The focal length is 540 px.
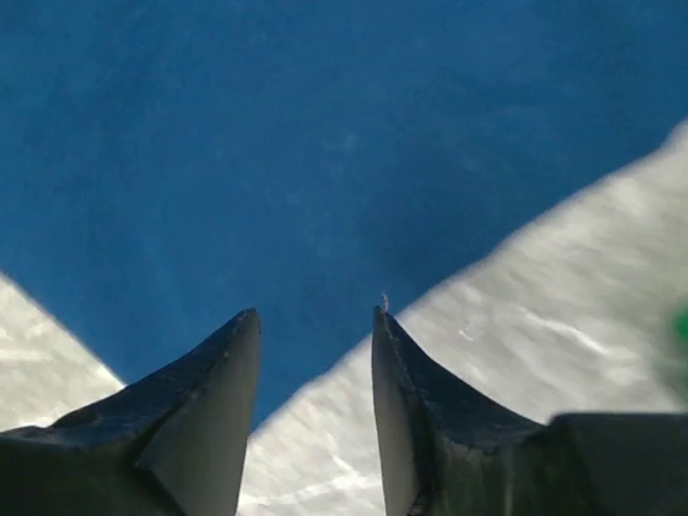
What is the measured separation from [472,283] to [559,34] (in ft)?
0.37

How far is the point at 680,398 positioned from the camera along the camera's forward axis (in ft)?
0.97

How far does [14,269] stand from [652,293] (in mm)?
304

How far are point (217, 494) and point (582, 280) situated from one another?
0.705ft

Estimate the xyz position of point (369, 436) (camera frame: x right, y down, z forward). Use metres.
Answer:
(0.014, 0.098, 0.293)

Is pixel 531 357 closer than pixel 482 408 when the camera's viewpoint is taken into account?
No

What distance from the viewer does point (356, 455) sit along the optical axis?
0.977 feet

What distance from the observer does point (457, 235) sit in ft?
0.80

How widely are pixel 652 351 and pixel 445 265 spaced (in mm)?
126

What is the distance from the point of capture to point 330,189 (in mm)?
232

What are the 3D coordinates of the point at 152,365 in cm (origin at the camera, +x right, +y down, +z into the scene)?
(-9.6, 5.4, 26.4)

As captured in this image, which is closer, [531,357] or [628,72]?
[628,72]

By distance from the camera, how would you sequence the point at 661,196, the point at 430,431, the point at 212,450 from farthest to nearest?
the point at 661,196 → the point at 212,450 → the point at 430,431

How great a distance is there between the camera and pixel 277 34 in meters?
0.20

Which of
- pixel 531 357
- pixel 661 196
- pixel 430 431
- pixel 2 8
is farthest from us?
pixel 531 357

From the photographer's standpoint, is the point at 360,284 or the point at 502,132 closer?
the point at 502,132

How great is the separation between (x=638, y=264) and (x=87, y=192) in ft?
0.84

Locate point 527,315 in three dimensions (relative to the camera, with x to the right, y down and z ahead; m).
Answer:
(0.091, 0.029, 0.266)

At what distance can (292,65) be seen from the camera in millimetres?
209

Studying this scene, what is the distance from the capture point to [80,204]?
22.7 centimetres

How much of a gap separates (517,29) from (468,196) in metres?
0.07

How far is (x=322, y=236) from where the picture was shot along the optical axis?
24.1cm

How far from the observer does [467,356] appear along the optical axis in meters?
0.27
